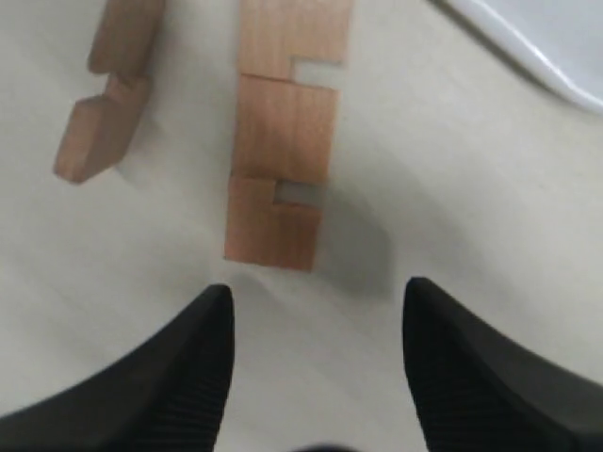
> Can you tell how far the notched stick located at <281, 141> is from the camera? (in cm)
roughly 12.1 cm
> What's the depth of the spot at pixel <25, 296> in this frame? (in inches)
roughly 5.6 in
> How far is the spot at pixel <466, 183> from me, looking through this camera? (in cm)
roughly 12.7 cm
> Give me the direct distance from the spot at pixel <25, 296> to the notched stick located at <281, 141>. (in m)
roughly 0.092 m
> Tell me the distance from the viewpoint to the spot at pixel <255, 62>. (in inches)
roughly 4.6 in
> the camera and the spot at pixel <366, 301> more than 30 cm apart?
nope
